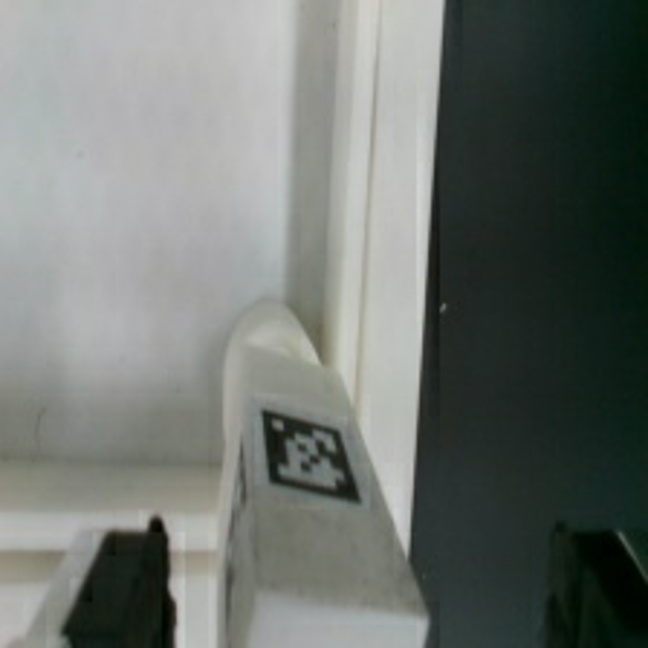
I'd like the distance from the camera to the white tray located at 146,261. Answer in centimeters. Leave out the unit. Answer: 15.4
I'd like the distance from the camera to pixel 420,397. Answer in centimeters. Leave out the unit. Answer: 18.5
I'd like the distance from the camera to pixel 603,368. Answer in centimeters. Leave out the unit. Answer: 20.4
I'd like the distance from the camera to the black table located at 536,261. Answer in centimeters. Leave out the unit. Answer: 19.1
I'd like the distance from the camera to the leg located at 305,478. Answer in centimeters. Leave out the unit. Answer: 9.2
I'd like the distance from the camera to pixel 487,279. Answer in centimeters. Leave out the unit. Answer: 18.7
